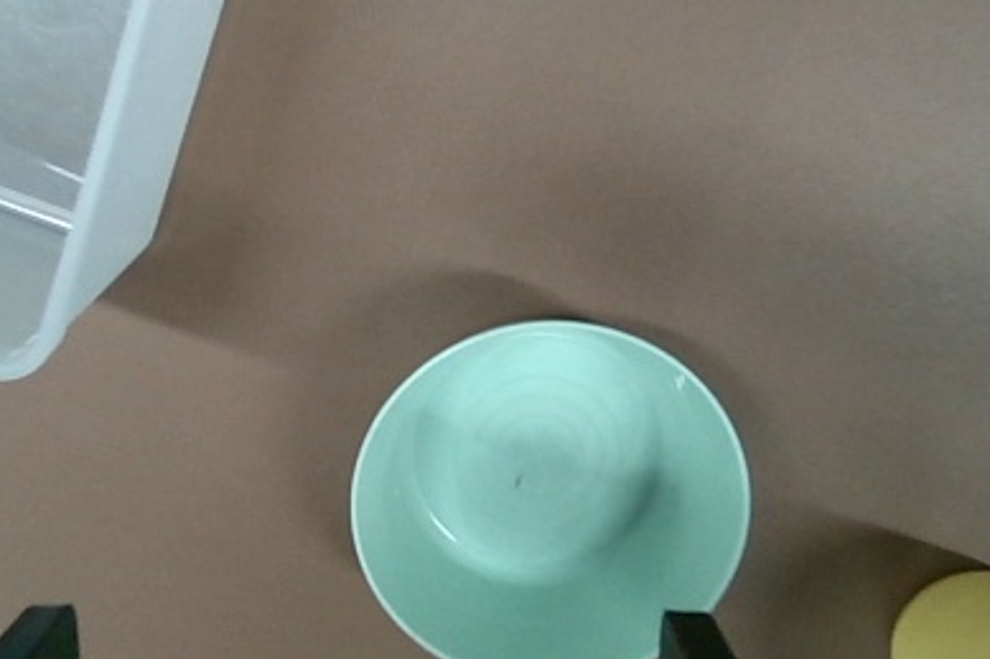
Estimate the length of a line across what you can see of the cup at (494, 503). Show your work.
Actual span ≈ 12.3 cm
Opposite edges: (352, 503), (746, 503)
Apparent span = 746 - 352 = 394 px
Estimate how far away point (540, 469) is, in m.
0.342
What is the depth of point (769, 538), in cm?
34.6
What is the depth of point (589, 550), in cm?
34.8
